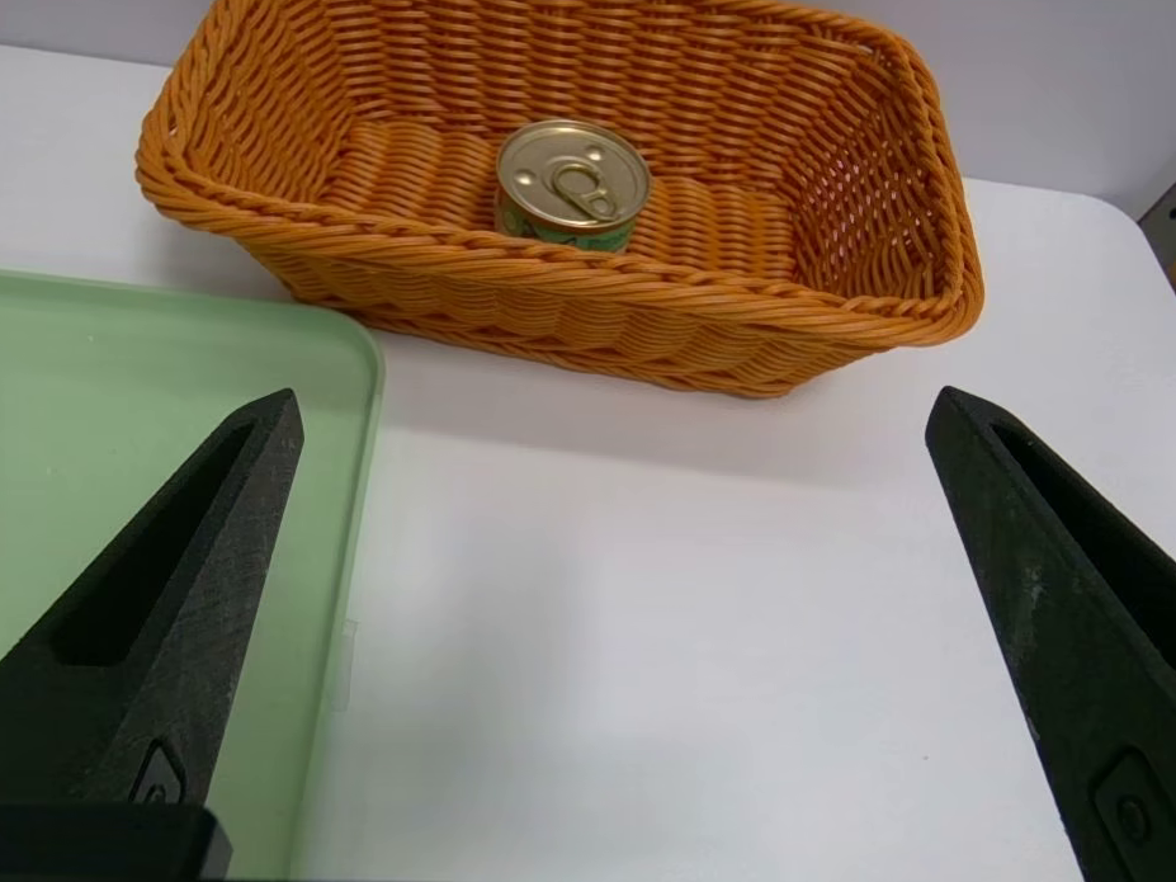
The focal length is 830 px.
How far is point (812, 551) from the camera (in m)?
0.323
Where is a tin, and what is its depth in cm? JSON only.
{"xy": [571, 185], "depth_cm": 34.8}
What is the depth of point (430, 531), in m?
0.307
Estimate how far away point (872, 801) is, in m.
0.272
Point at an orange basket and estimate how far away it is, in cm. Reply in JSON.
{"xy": [548, 250], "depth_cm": 26.7}
